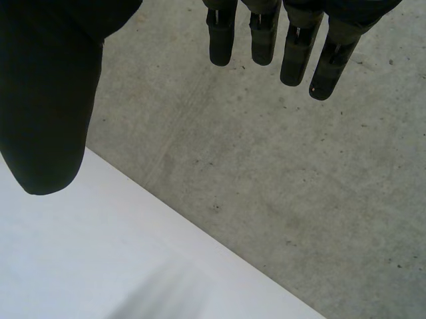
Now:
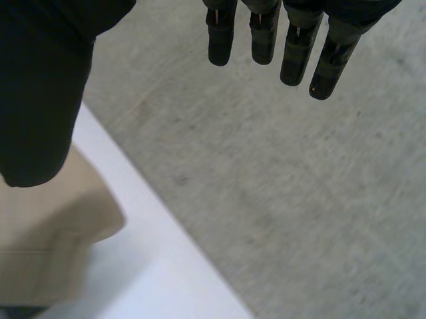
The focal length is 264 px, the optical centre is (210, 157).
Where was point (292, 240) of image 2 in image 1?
[322, 232]
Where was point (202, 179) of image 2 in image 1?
[231, 203]
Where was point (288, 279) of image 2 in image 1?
[330, 266]
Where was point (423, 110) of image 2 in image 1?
[392, 95]
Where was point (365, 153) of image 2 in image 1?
[357, 143]
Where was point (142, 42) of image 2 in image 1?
[150, 108]
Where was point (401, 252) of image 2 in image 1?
[417, 215]
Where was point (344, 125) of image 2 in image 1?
[333, 126]
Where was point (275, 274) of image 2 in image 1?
[317, 264]
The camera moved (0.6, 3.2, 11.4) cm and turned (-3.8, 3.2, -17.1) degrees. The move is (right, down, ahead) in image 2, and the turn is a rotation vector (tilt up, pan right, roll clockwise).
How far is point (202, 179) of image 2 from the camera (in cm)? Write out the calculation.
Same point in image 1: (231, 203)
Lens distortion: small
Corrected for the turn = (231, 203) rotated by (3.8, -3.2, 17.1) degrees = (205, 187)
Parallax in y = 187 − 179 = 8 px, too small to triangulate
Estimated depth ≈ 59.2 cm
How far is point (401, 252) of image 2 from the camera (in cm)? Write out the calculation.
Same point in image 1: (417, 215)
Lens distortion: small
Corrected for the turn = (417, 215) rotated by (3.8, -3.2, 17.1) degrees = (369, 248)
Parallax in x = 369 − 401 = -32 px
Pixels from centre = 369 − 210 = 159 px
Depth = (focal length × move right − pixels from centre × move ahead) / parallax = (264 × 0.6 − 159 × 11.4) / (-32) = (158.4 − 1812.6) / (-32) = -1654.2 / (-32) = 51.7 cm
